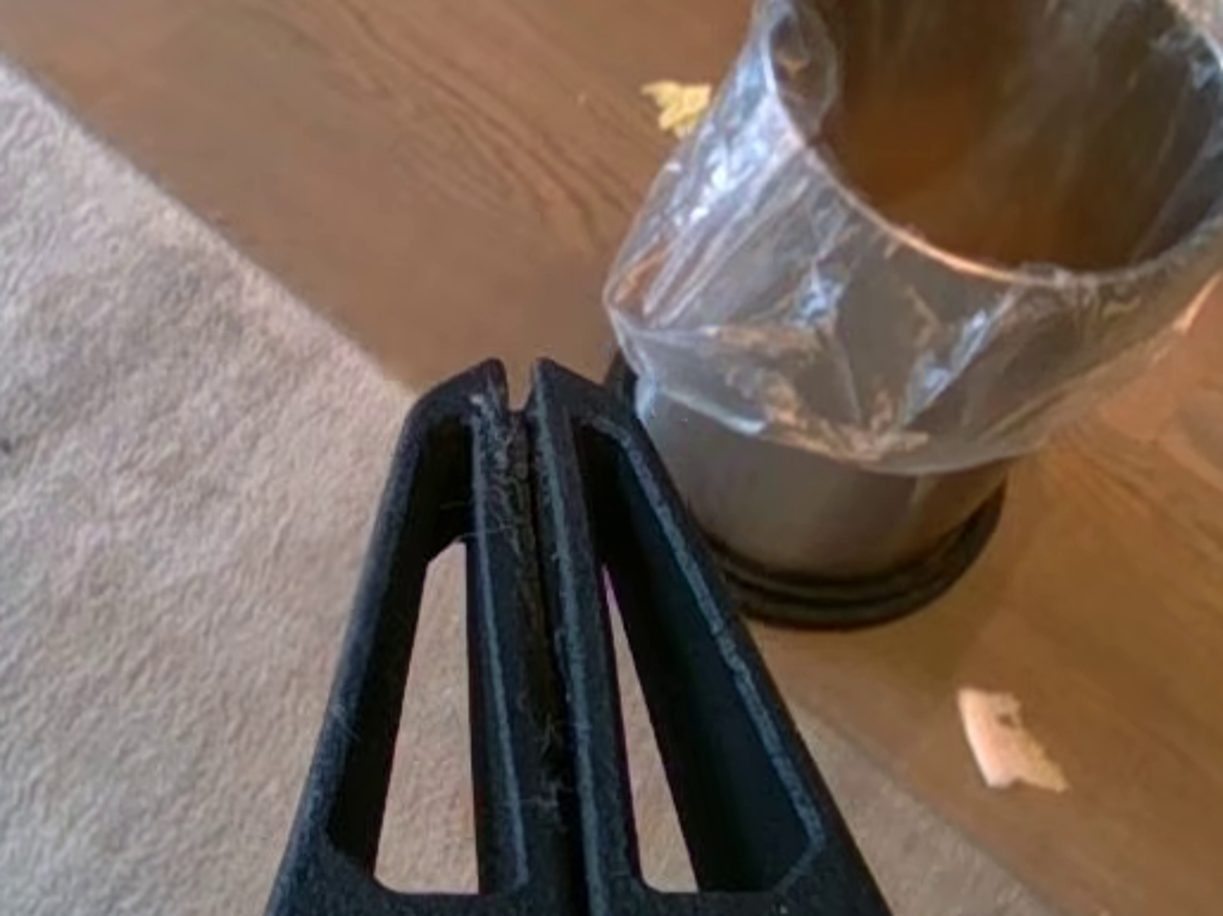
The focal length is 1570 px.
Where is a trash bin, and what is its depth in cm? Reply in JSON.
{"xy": [981, 158], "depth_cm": 73.5}
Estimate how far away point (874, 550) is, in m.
0.806
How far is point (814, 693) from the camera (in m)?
0.825
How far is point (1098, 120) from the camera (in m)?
0.684
